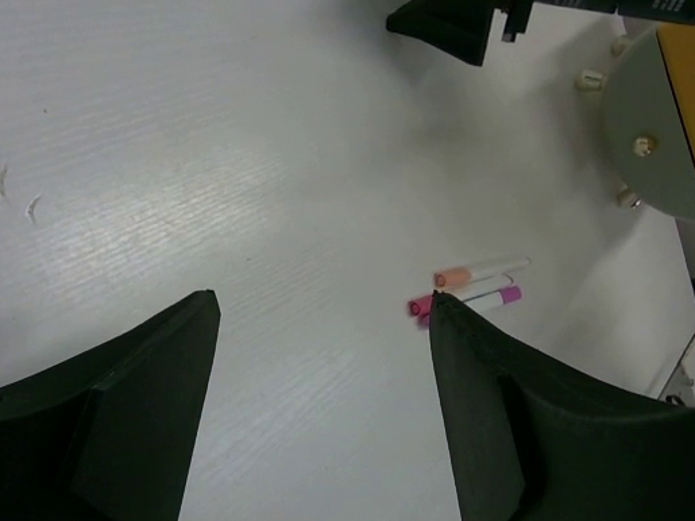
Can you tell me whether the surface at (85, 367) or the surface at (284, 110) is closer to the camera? the surface at (85, 367)
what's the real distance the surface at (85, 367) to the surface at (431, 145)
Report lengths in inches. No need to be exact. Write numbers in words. fifteen inches
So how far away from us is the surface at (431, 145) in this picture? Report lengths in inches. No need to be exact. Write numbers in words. seventeen inches
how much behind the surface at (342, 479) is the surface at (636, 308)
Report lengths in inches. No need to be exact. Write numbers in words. twelve inches
